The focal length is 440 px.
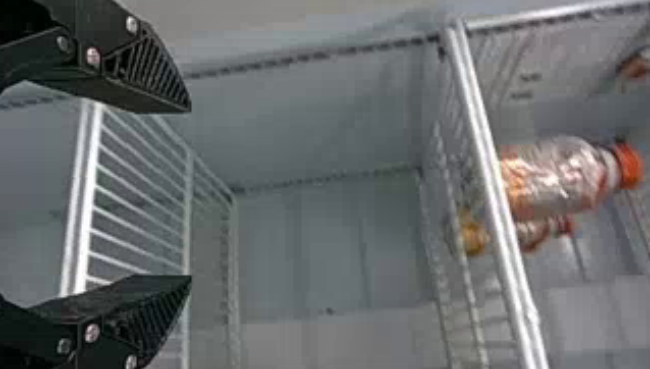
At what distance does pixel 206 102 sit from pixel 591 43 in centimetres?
36.9

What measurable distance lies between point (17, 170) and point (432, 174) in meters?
0.516

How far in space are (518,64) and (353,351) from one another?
399 millimetres

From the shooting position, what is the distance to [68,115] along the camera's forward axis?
44.0 cm

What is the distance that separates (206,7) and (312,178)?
13.58 inches

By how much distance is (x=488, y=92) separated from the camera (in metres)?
0.469

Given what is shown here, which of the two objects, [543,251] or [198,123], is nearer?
[198,123]

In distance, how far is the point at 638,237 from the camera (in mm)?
582

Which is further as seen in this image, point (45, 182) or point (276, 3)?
point (45, 182)

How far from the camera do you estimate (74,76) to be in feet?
0.438

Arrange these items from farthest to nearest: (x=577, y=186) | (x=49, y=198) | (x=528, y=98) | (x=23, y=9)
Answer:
1. (x=49, y=198)
2. (x=528, y=98)
3. (x=577, y=186)
4. (x=23, y=9)

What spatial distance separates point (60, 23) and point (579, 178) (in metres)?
0.340

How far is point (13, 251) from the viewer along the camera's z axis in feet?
2.303

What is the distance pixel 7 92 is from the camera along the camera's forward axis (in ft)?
1.309

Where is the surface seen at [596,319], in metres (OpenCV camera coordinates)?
(0.345, 0.171, 0.547)

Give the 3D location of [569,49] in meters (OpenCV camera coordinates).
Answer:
(0.231, -0.127, 0.411)

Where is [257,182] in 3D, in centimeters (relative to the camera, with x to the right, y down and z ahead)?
(-9.7, -0.3, 64.3)

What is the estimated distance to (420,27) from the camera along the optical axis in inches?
14.38

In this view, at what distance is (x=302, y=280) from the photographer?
63.3 cm

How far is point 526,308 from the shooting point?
25.6 centimetres

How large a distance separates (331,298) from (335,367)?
0.093 meters

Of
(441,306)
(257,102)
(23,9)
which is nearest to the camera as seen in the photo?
(23,9)

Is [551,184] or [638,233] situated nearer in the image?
[551,184]
